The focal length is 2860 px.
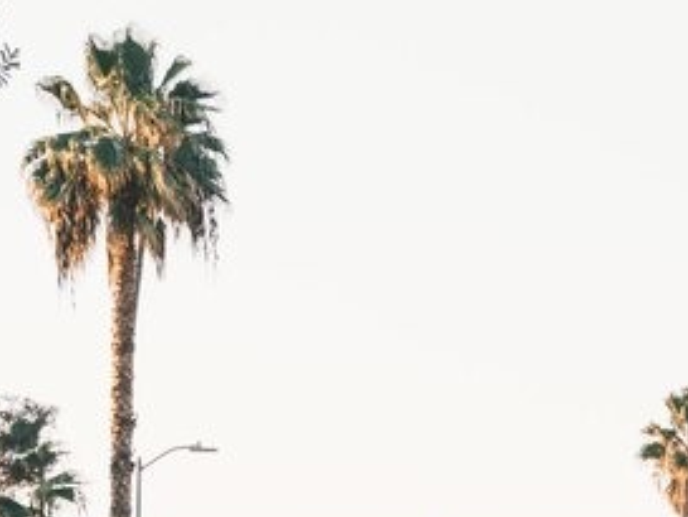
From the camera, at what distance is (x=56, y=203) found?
57.3 meters

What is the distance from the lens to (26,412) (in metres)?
79.8

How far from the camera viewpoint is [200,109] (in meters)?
58.6

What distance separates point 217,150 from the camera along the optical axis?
5856cm

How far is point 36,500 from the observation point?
80436mm
